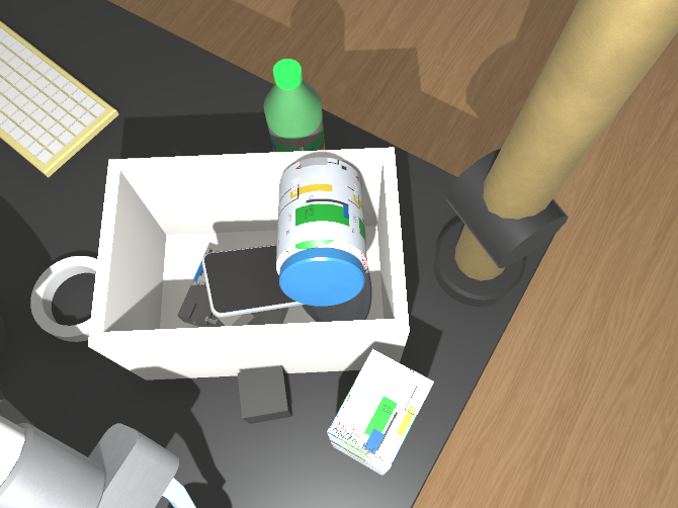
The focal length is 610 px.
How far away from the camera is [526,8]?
173.1cm

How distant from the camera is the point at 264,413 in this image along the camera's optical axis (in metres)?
0.663

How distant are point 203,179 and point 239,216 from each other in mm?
96

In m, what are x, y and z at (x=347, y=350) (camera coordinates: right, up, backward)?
(0.009, -0.100, -0.633)

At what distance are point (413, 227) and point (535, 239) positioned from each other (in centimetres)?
22.1

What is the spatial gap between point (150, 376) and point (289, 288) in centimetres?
24.1

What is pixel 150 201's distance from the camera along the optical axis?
712 mm

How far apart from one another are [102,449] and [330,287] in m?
0.240

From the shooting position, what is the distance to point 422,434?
2.293ft

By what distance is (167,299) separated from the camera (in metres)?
0.766

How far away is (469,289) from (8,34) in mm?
759

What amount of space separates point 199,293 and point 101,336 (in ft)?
0.565

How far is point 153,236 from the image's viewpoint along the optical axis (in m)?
0.744

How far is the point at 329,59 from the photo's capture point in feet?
5.511

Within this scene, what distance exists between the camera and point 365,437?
0.544 metres

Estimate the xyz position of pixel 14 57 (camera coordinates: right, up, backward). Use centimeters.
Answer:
(-46.8, 28.4, -89.9)

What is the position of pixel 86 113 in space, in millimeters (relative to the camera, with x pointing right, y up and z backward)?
(-348, 193, -855)

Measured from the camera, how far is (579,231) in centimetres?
147.0
